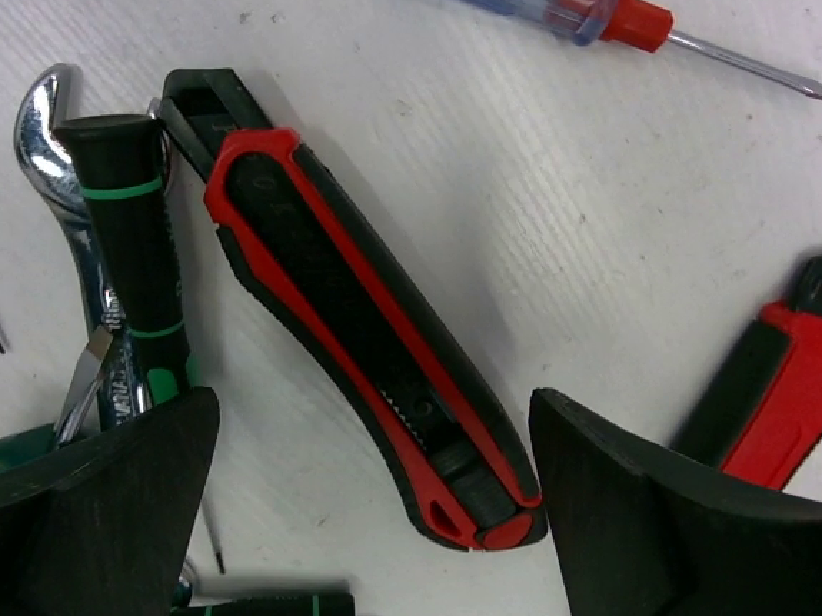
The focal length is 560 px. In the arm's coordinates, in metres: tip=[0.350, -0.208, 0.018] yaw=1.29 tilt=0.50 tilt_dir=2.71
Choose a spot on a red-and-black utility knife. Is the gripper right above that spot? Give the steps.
Red-and-black utility knife: pixel (362, 295)
Spot straight below the gripper: (370, 398)
Offset right in the image ≈ -0.001 m
Offset up in the image ≈ 0.030 m
Image right, in the arm's axes = (cos(yaw), sin(yaw)) = (cos(1.29), sin(1.29)) = (0.277, 0.961)
Image up, in the arm's axes = (-sin(yaw), cos(yaw)) = (-0.961, 0.277)
Move = offset right · image right + offset up · image up = -0.001 · (0.277, 0.961) + 0.030 · (-0.961, 0.277) = (-0.029, 0.007) m
New position = tip + move = (0.350, -0.208) + (-0.029, 0.007) = (0.321, -0.201) m
Distance to move = √((-0.029)² + 0.007²) = 0.030 m
Lined up (within 0.02 m)? 0.030 ≥ 0.02, so no
